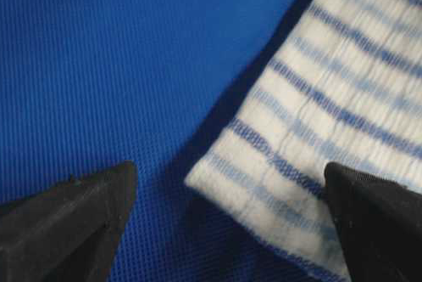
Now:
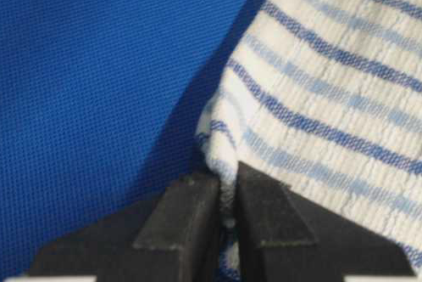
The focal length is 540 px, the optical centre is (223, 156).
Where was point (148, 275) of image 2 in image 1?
on the gripper
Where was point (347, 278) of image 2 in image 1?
moved
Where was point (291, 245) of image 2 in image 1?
on the gripper
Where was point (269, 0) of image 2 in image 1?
[315, 0]
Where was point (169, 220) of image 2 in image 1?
on the gripper
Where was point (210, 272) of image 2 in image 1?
on the gripper
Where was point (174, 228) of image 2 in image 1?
on the gripper
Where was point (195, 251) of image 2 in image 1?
on the gripper
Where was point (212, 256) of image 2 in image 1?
on the gripper
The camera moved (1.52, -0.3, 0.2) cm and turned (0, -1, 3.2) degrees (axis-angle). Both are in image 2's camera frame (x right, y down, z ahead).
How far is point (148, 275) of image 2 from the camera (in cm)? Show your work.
In image 1: it moves with the camera, so can't triangulate
Depth by eye ≈ 8.6 cm
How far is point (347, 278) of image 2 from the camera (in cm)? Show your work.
In image 1: it moved, so can't triangulate
Depth by eye ≈ 8.6 cm
